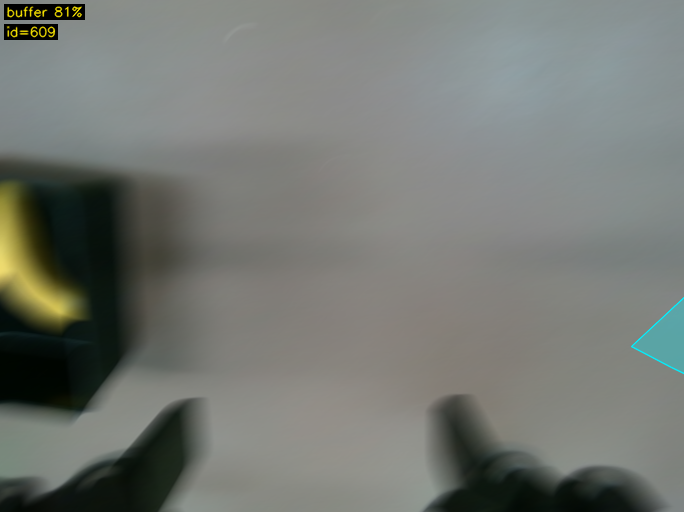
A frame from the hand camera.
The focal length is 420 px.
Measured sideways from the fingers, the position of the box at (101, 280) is 234mm to the left.
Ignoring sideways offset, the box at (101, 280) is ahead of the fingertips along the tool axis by 259mm.
